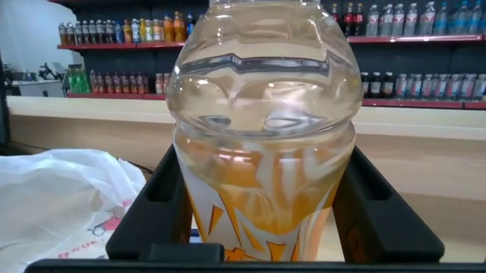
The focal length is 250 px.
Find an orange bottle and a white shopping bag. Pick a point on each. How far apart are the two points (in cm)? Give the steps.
Orange bottle: pixel (169, 34), depth ≈ 202.8 cm
White shopping bag: pixel (70, 188), depth ≈ 44.3 cm
Gap across the image ≈ 97.9 cm
Depth gap = 202.8 − 44.3 = 158.5 cm
Total distance = √(gap across the image² + depth gap²) = √(97.9² + 158.5²) = 186.3 cm
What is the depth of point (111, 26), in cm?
209.6
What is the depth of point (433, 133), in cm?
38.2
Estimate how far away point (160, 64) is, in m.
2.169
